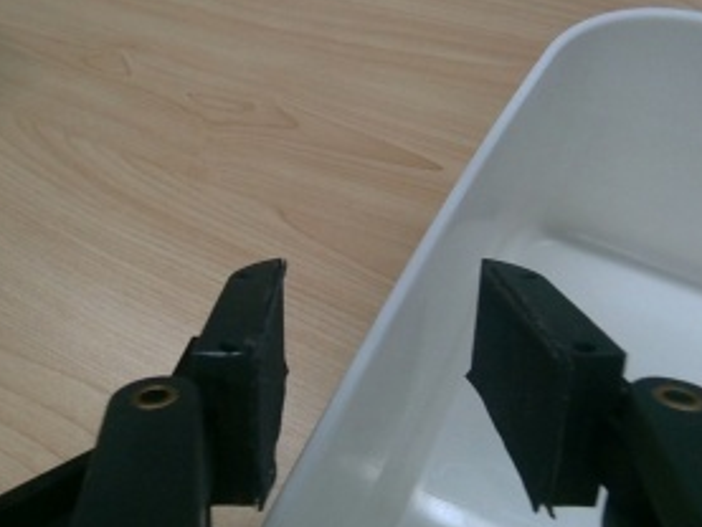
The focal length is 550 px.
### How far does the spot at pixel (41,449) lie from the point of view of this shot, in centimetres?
18.4 centimetres.

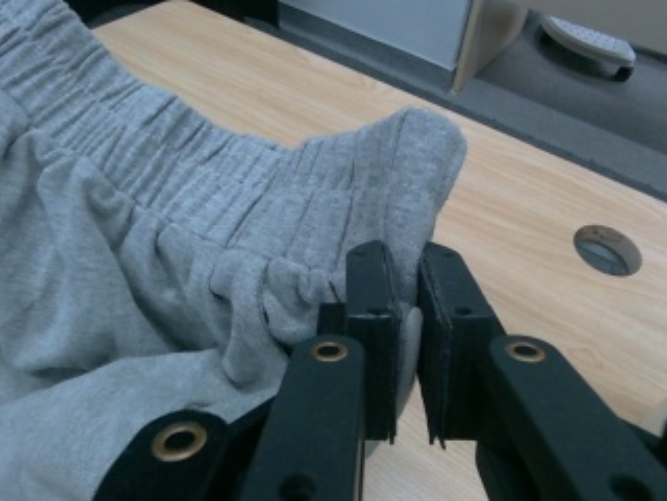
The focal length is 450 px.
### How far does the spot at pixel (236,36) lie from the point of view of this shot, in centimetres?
50.5 centimetres.

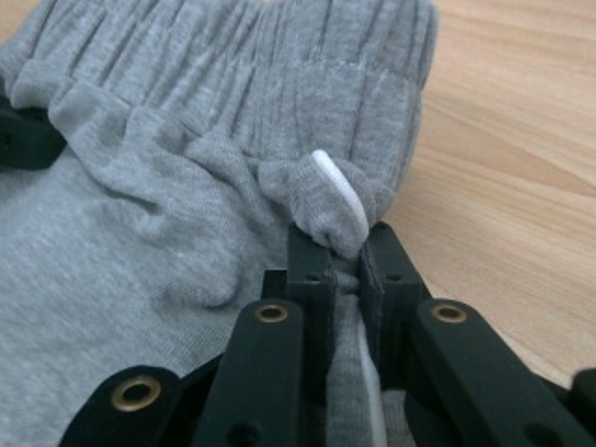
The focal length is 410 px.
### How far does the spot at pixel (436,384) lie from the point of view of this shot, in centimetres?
6.0 centimetres.

